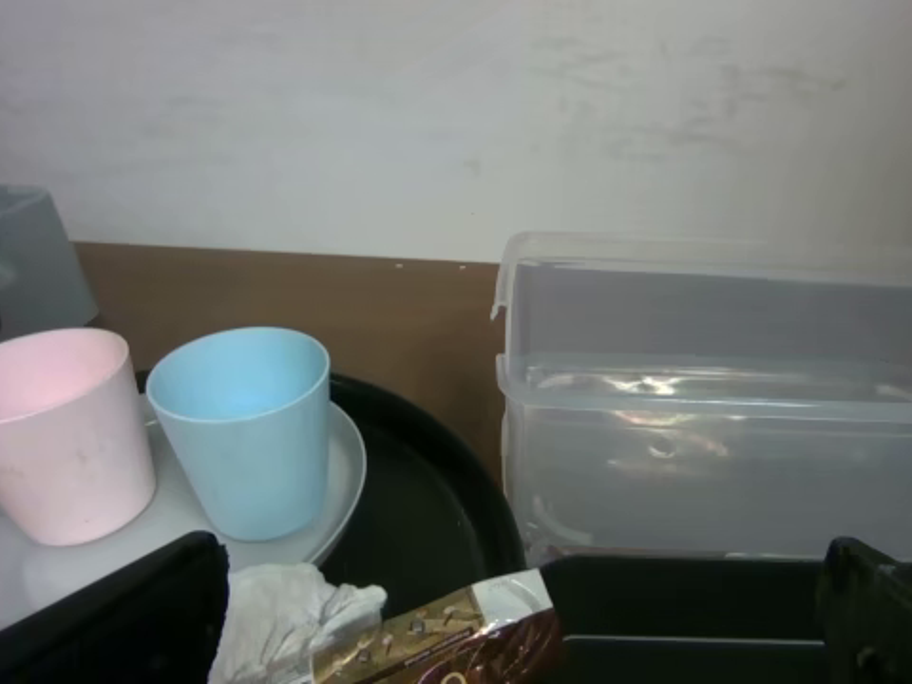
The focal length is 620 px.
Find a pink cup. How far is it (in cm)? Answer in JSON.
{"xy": [75, 426], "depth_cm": 25.8}
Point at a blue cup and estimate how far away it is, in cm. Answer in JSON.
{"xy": [240, 386], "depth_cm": 31.0}
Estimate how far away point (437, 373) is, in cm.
45.6
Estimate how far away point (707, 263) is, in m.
0.41
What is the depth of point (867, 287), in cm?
41.6
